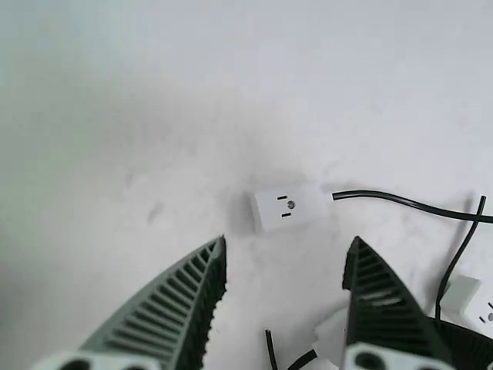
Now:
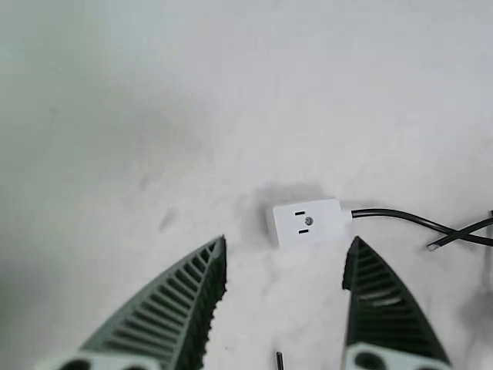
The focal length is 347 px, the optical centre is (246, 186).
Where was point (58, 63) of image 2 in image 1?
[38, 64]
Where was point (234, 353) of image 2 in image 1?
[224, 334]
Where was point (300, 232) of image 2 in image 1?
[282, 216]
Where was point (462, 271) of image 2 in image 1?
[441, 246]
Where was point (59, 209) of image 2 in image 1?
[48, 206]
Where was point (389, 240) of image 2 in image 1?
[369, 219]
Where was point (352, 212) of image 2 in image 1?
[333, 194]
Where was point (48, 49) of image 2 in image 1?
[28, 51]
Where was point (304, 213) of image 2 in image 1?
[286, 197]
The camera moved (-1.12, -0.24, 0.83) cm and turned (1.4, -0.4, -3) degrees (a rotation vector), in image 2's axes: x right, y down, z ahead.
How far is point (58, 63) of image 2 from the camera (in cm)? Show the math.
Same point in image 1: (38, 64)
Lens distortion: small
With the camera's turn undone = (38, 64) rotated by (-1.4, 0.4, 3) degrees = (49, 63)
Disparity in x = 49 - 58 = -9 px, too small to triangulate
Depth ~ 26.0 cm
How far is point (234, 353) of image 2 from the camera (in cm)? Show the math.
Same point in image 1: (224, 334)
Lens distortion: small
With the camera's turn undone = (224, 334) rotated by (-1.4, 0.4, 3) degrees = (218, 343)
Disparity in x = 218 - 234 = -16 px
Pixels from centre = 218 - 246 = -28 px
Depth = (focal length * move right - pixels from centre * move ahead) / disparity = (347 * (-1.12) - (-28) * 0.83) / (-16) = (-388.64 - (-23.24)) / (-16) = -365.4 / (-16) = 22.8 cm
